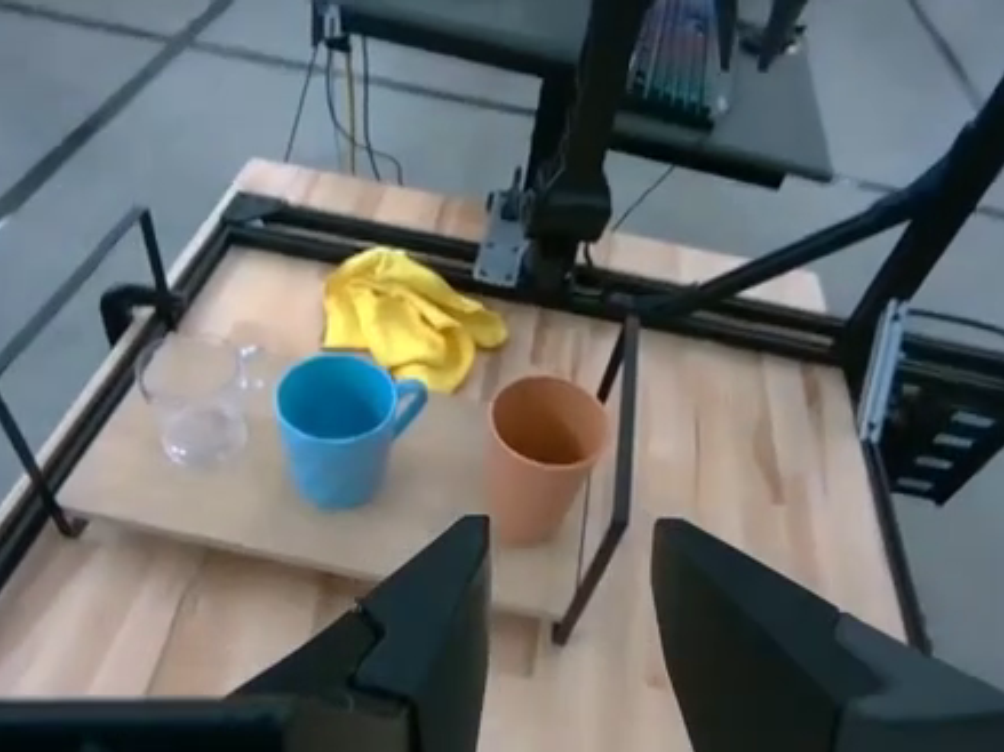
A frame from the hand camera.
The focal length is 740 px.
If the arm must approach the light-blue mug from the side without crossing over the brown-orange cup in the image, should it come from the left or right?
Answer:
Left
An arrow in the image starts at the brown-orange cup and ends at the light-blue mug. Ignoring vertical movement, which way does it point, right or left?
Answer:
Left
